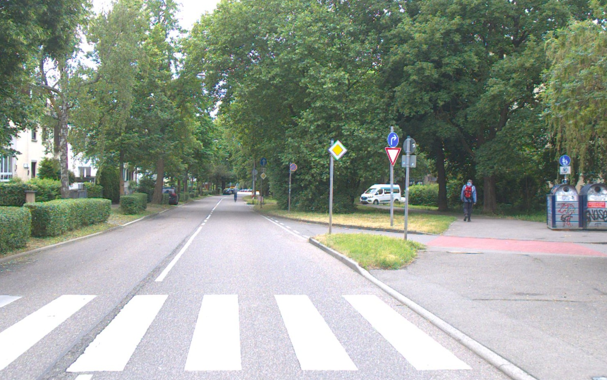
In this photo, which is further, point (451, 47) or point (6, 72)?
point (451, 47)

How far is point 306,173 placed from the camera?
39.9 m

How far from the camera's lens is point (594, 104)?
1439 centimetres

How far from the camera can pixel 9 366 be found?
5.65 meters

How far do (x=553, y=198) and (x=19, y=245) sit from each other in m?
19.1

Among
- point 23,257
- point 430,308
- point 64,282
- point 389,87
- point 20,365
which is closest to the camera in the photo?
point 20,365

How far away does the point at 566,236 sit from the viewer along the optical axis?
23.5 m

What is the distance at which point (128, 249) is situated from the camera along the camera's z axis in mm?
16542

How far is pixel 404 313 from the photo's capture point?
845 cm

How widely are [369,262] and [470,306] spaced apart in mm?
4103

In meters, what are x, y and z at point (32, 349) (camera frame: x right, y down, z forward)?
(-2.59, 1.45, 6.25)

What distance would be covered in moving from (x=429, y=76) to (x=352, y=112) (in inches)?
297

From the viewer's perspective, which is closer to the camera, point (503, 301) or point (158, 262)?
point (503, 301)

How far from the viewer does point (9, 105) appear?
45.2 feet

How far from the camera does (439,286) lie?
10.4 m

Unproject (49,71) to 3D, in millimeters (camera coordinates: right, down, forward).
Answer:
(-10942, -4865, 28148)

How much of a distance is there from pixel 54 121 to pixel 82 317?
840 inches

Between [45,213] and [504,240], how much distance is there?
14.6 meters

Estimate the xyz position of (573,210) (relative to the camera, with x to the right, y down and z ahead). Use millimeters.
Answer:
(10156, 728, 25447)

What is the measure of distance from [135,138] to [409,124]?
16.1 meters

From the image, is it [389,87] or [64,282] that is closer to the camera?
[64,282]

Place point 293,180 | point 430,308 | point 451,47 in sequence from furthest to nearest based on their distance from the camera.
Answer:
1. point 293,180
2. point 451,47
3. point 430,308

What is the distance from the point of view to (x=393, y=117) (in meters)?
38.3
